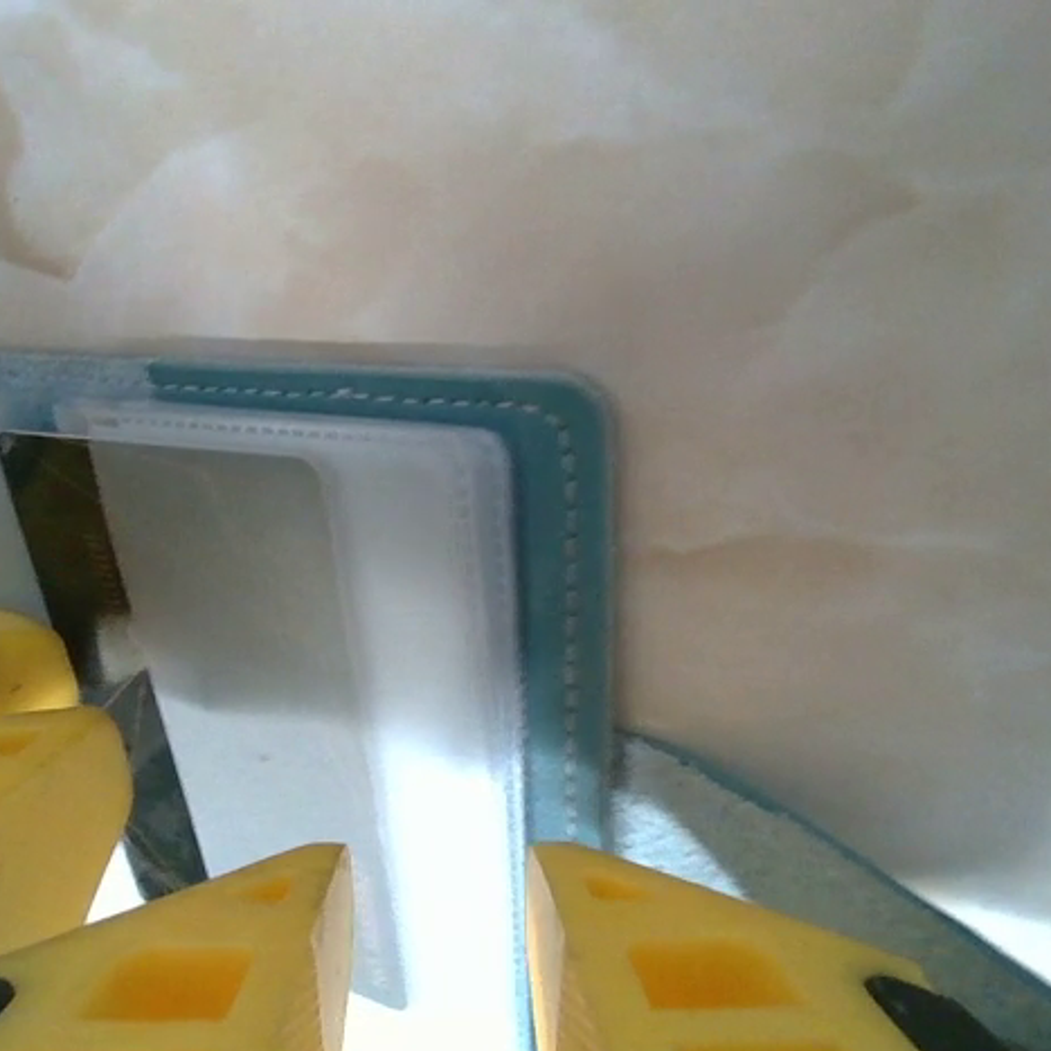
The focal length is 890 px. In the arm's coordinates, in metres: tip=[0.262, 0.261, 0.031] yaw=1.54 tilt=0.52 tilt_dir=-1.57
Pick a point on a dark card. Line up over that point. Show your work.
Dark card: pixel (52, 530)
Where the gripper would land: (502, 797)
Offset right in the image ≈ -0.066 m
Offset up in the image ≈ 0.023 m
Image right, in the arm's axes = (cos(yaw), sin(yaw)) = (cos(1.54), sin(1.54)) = (0.031, 1.000)
Image up, in the arm's axes = (-sin(yaw), cos(yaw)) = (-1.000, 0.031)
Move = offset right × image right + offset up × image up = -0.066 × (0.031, 1.000) + 0.023 × (-1.000, 0.031) = (-0.025, -0.065) m
Target = tip + move = (0.262, 0.261) + (-0.025, -0.065) = (0.237, 0.196) m
Distance to move = √((-0.025)² + (-0.065)²) = 0.070 m
Lined up before the move (within 0.02 m)? 0.070 ≥ 0.02, so no
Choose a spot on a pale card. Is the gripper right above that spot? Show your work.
Pale card: pixel (221, 608)
Where the gripper would land: (502, 797)
Offset right in the image ≈ -0.039 m
Offset up in the image ≈ 0.017 m
Image right, in the arm's axes = (cos(yaw), sin(yaw)) = (cos(1.54), sin(1.54)) = (0.031, 1.000)
Image up, in the arm's axes = (-sin(yaw), cos(yaw)) = (-1.000, 0.031)
Move = offset right × image right + offset up × image up = -0.039 × (0.031, 1.000) + 0.017 × (-1.000, 0.031) = (-0.018, -0.038) m
Target = tip + move = (0.262, 0.261) + (-0.018, -0.038) = (0.244, 0.223) m
Distance to move = √((-0.018)² + (-0.038)²) = 0.042 m
Lined up (within 0.02 m)? 0.042 ≥ 0.02, so no
